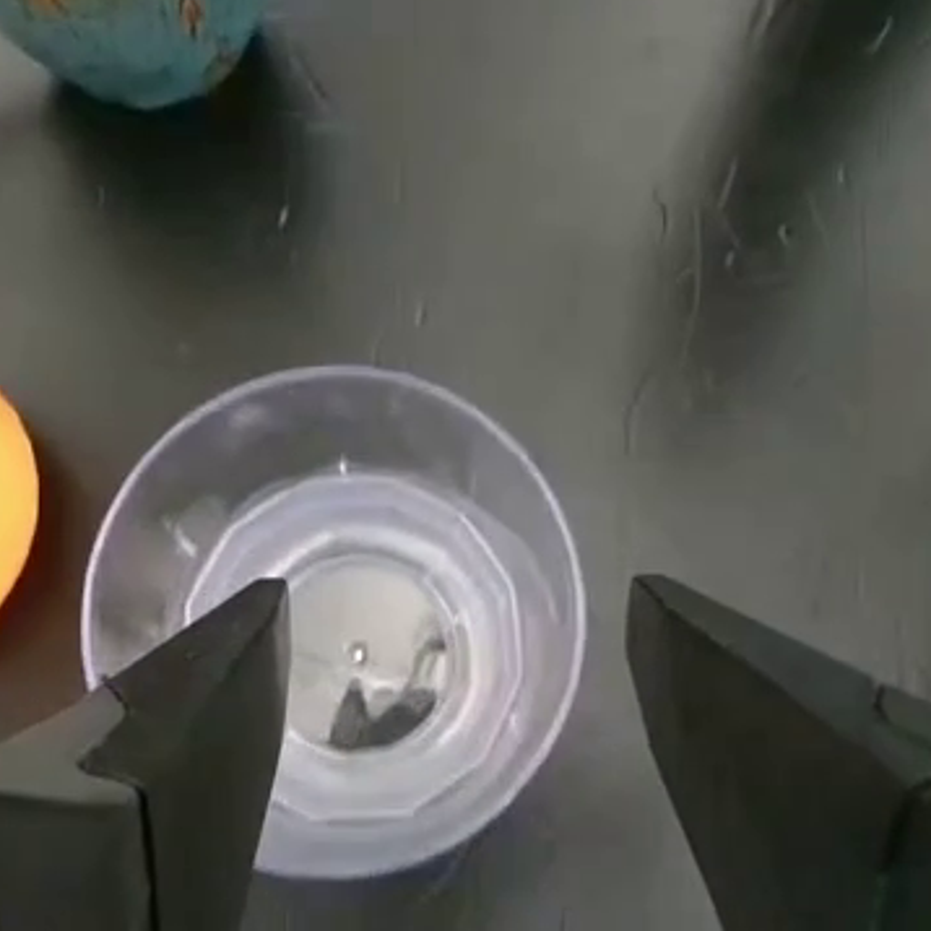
Input: To aim at the mug at <144, 48>, where should the TCP go, across and up or down in cm? Roughly is fine.
Output: Left by 7 cm and up by 8 cm.
Input: How far forward must the end effector still travel before its fingertips come level with the mug at <144, 48> in cm? Roughly is fine.
Output: Approximately 14 cm.
